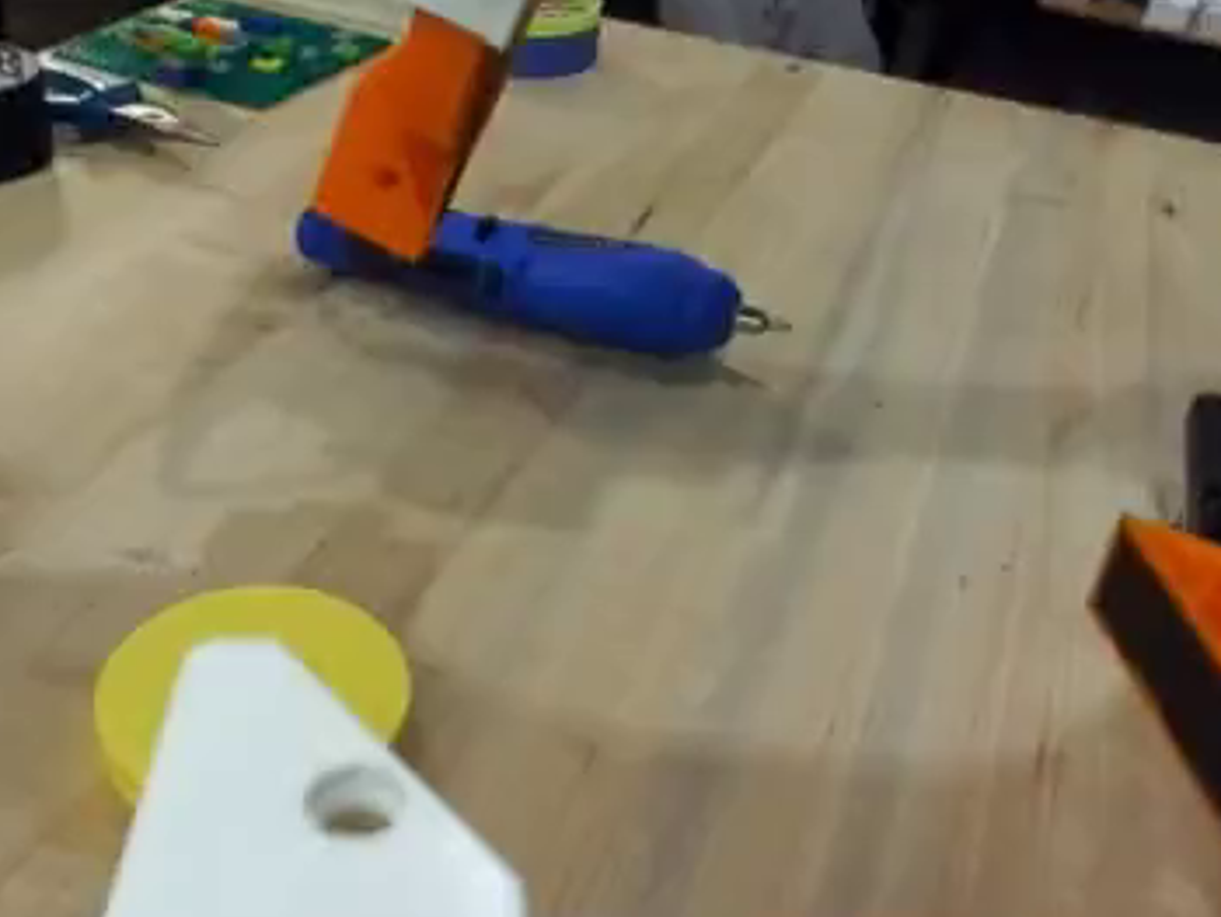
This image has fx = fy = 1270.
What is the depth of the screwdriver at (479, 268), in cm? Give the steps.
Physical size ~ 23.2 cm
Endpoints: (299, 236), (787, 324)
Size in pixels = sqrt((787 - 299)**2 + (324 - 236)**2) = 496 px
Depth = focal length * physical size / size in pixels = 1270 * 23.2 / 496 = 59.4 cm
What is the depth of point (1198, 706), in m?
0.172
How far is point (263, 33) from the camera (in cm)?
86.2
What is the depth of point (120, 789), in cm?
34.0
